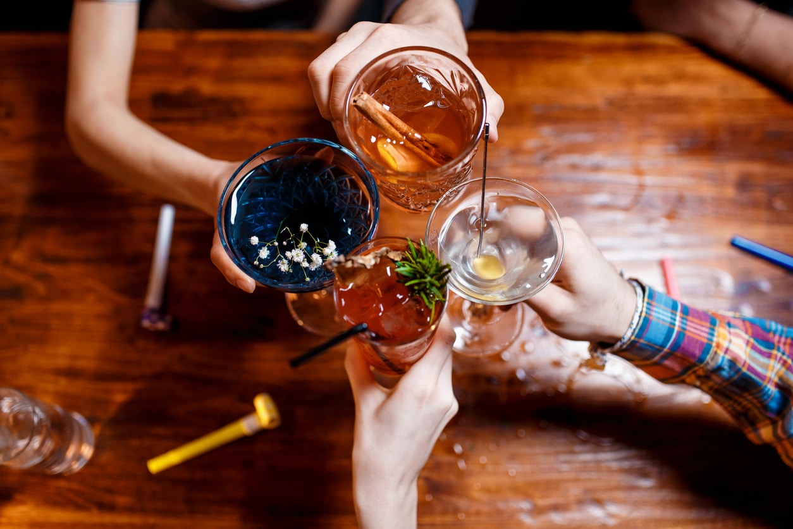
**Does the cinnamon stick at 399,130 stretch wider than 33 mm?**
No.

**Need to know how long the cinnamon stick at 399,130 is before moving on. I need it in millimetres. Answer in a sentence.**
It's 70 mm long.

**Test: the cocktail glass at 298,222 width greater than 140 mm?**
No.

